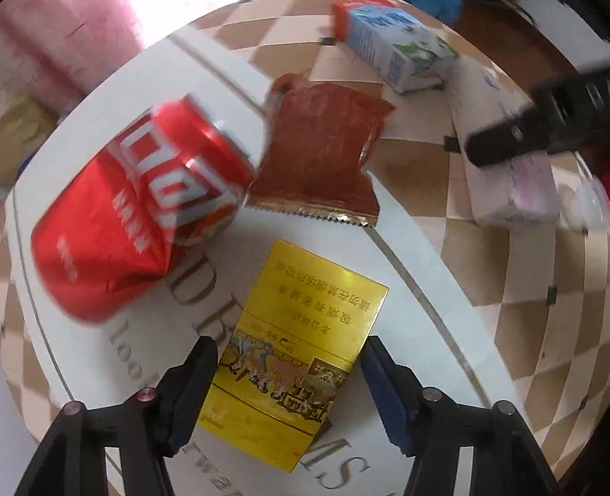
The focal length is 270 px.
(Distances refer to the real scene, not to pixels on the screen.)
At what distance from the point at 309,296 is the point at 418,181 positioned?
2.94 inches

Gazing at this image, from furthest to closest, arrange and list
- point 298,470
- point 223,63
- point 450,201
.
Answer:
point 223,63 > point 450,201 > point 298,470

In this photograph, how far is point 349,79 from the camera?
13.3 centimetres

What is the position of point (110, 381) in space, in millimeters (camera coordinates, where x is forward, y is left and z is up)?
(105, 103, -69)

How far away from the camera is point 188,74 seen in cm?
14.0

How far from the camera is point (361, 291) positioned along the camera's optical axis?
10.2cm

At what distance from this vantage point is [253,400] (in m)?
0.095

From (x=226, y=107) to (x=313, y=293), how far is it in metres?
0.109

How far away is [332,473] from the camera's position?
3.68 inches

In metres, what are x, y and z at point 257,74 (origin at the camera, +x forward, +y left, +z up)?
(0.136, 0.026, 0.102)

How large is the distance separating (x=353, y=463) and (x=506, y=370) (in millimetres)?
88

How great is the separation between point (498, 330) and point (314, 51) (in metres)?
0.185

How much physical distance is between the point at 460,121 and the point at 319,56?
0.089m

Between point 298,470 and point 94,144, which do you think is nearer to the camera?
point 298,470

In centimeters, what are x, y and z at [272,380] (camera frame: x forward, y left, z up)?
(9.7, 1.2, -5.1)

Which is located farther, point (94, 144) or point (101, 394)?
point (94, 144)

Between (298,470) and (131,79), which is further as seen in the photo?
(131,79)

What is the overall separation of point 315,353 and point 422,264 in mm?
59

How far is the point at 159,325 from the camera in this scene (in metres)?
0.110

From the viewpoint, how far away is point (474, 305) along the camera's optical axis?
107mm

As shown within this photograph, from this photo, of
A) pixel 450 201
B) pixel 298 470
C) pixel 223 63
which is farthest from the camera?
pixel 223 63

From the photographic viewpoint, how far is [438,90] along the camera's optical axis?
0.133m

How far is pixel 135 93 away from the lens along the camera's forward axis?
0.141m
